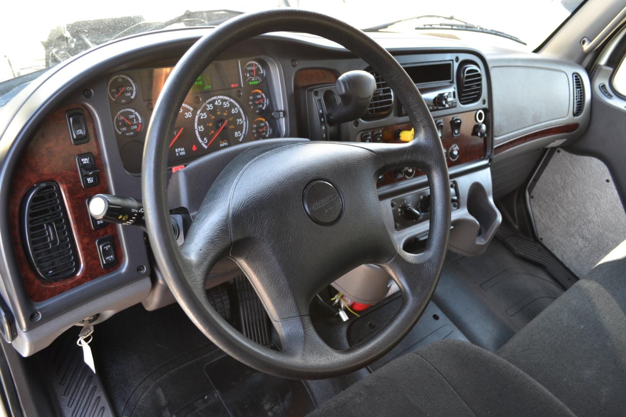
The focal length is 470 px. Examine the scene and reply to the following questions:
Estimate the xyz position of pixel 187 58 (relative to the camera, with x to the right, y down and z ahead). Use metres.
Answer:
(-0.19, -0.23, 0.71)

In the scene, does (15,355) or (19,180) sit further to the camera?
(15,355)

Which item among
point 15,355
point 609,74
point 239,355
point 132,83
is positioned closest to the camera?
point 239,355

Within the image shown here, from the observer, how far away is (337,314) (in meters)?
1.84

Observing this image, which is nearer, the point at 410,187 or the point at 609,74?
the point at 410,187

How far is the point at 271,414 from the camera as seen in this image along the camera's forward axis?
4.95ft

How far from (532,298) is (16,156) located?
1.98 m

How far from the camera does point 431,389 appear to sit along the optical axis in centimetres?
104

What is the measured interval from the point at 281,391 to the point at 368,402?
0.62 m

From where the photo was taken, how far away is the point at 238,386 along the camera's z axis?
156cm

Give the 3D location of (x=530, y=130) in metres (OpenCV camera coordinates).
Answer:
(0.94, -0.34, 2.02)

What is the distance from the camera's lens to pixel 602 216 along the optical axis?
223cm

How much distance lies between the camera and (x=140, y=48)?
965 mm

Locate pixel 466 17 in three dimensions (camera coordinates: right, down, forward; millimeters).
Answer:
(672, -834, 2043)

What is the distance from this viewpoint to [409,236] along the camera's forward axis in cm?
149

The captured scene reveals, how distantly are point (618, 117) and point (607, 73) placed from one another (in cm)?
24

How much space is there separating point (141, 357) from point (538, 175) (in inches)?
81.8

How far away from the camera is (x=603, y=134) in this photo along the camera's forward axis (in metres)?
2.22

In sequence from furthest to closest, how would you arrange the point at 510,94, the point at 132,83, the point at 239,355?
the point at 510,94 → the point at 132,83 → the point at 239,355

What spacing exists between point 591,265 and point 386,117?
1500 millimetres

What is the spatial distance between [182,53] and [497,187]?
1703mm

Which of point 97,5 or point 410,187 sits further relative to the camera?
point 410,187

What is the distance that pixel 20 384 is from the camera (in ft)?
4.04
